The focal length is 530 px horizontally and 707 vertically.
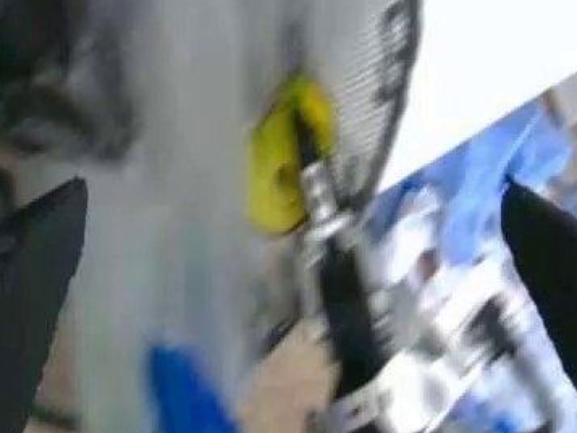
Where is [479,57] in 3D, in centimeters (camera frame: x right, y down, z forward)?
(23.1, -14.5, 65.1)

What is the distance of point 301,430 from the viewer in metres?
0.76

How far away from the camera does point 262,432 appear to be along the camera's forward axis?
704mm

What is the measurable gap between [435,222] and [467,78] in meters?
0.30

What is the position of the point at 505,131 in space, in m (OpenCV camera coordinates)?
(0.394, -0.117, 0.986)

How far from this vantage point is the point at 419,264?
3.161 ft

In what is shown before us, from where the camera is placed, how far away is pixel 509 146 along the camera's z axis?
0.98 meters

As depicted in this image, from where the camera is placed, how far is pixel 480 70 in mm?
670

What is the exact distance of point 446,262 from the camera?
952mm

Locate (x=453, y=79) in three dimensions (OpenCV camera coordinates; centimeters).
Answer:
(20.7, -13.0, 67.6)

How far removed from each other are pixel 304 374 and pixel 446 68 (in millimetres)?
389

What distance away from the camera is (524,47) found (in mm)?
651

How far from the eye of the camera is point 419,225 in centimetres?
93.7

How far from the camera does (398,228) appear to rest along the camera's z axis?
92.8cm
